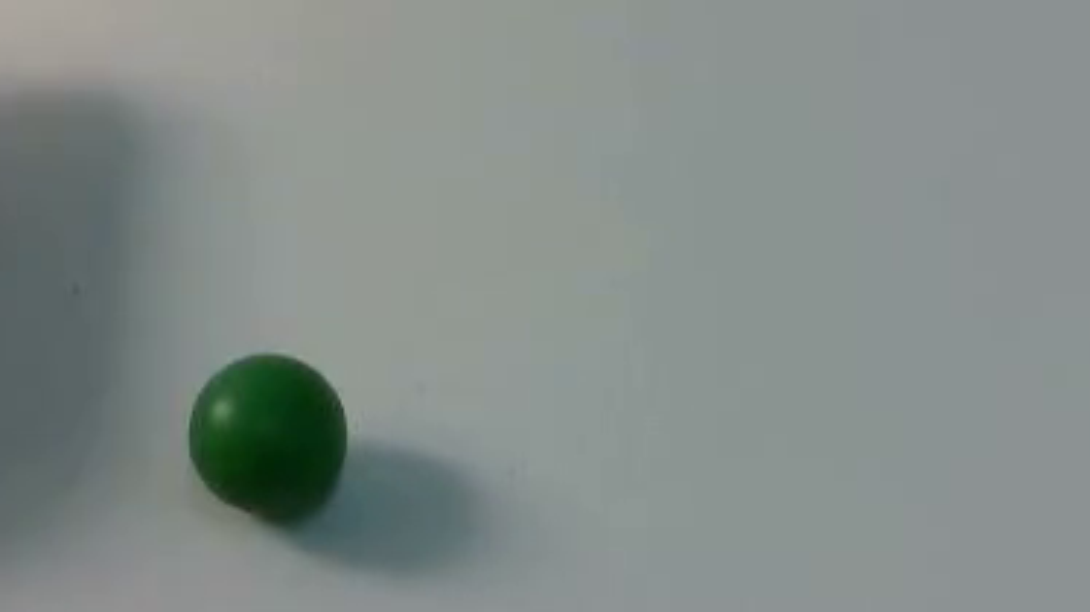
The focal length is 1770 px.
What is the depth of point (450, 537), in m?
0.492
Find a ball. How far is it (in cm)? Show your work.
Pixel: (266, 435)
Endpoints: (196, 398), (342, 471)
Size in pixels = √((342 − 196)² + (471 − 398)²) = 163 px
True size ≈ 4.4 cm
Depth = focal length × true size / size in pixels = 1770 × 4.4 / 163 = 47.8 cm
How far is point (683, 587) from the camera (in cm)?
48.0
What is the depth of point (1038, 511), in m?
0.496
